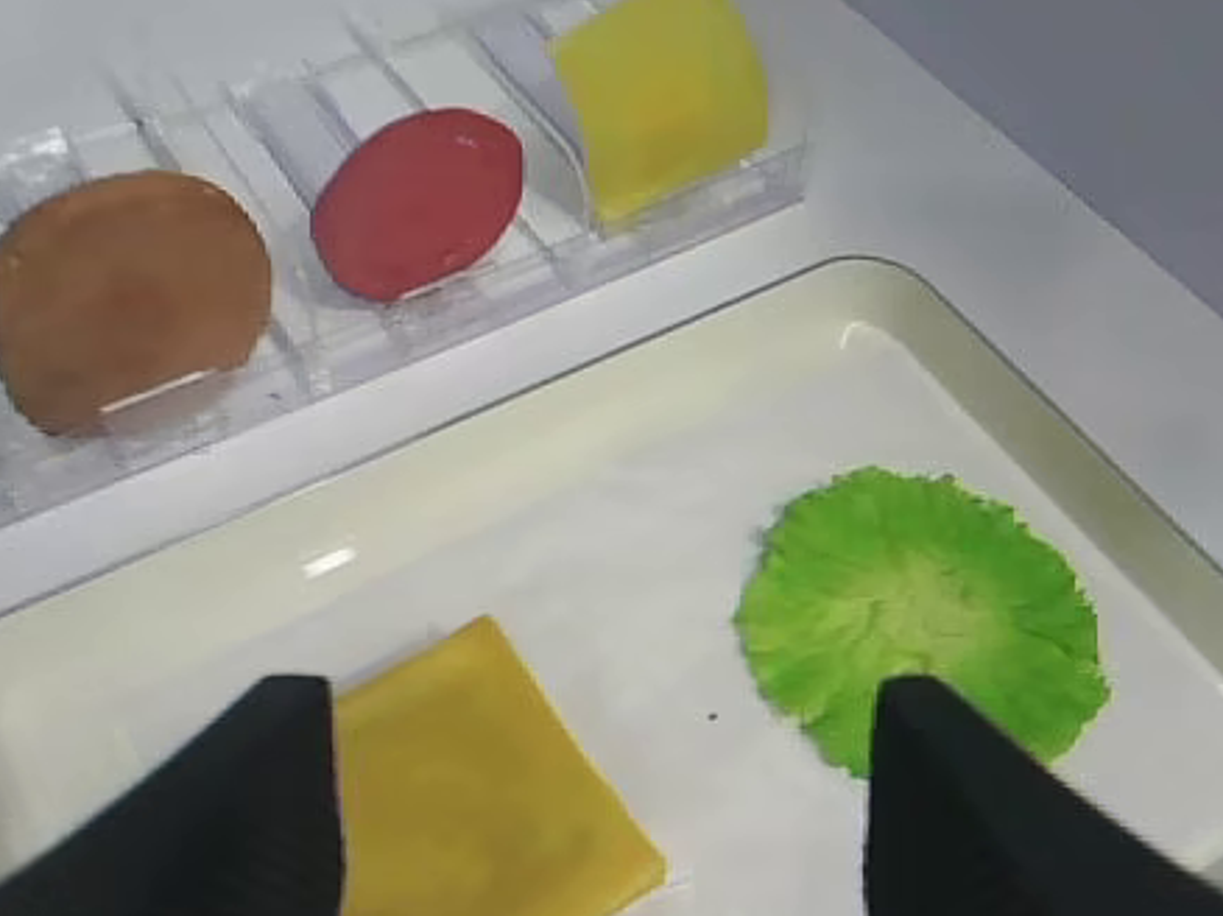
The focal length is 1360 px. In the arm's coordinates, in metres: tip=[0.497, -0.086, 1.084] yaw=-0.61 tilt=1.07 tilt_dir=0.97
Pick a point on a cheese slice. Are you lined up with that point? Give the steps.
Cheese slice: at (490, 847)
Going straight down, the gripper lands: below the image
Gap right in the image ≈ -0.033 m
Gap up in the image ≈ 0.088 m
Image right, in the arm's axes = (cos(yaw), sin(yaw)) = (cos(-0.61), sin(-0.61)) = (0.820, -0.573)
Image up, in the arm's axes = (-sin(yaw), cos(yaw)) = (0.573, 0.820)
Move = gap right × image right + gap up × image up = -0.033 × (0.820, -0.573) + 0.088 × (0.573, 0.820) = (0.023, 0.091) m
New position = tip + move = (0.497, -0.086) + (0.023, 0.091) = (0.520, 0.005) m
Distance to move = √(0.023² + 0.091²) = 0.094 m
Lined up (within 0.02 m)? 0.094 ≥ 0.02, so no
